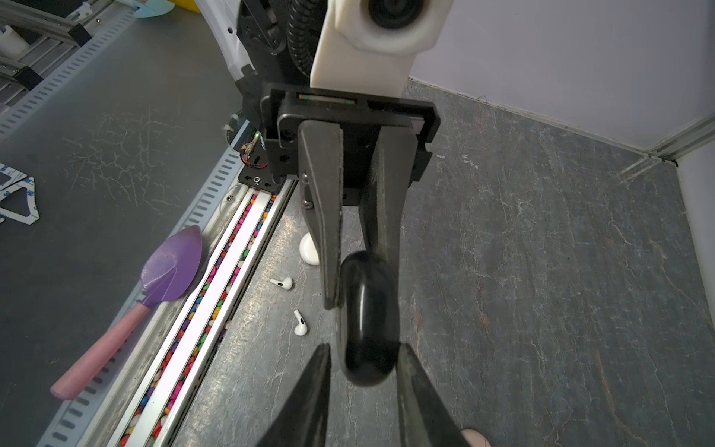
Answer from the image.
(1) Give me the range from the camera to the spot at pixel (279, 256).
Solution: Roughly 38 centimeters from the viewpoint.
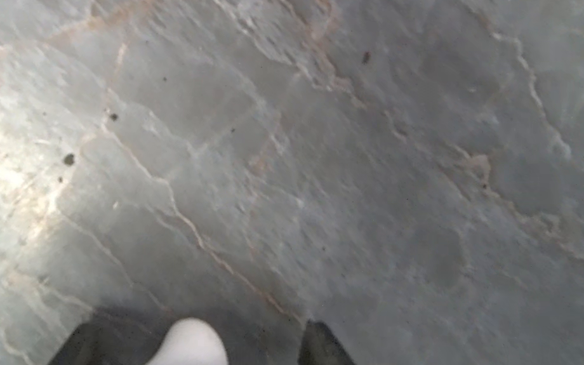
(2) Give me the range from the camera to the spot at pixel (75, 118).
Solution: Roughly 9 centimeters from the viewpoint.
